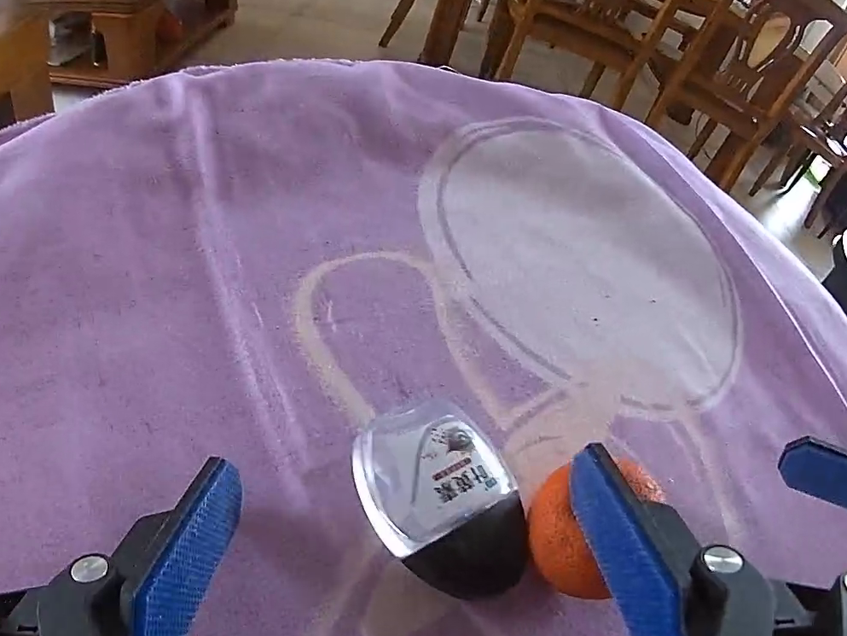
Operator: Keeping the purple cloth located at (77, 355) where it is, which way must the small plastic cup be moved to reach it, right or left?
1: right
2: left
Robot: 2
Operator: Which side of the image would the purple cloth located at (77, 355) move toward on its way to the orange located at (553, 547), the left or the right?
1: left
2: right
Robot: 2
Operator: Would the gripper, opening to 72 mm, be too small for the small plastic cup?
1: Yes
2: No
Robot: 2
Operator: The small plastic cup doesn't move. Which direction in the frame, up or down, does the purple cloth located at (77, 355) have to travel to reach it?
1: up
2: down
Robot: 2
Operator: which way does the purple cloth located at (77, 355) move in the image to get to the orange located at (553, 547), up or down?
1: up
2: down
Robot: 2
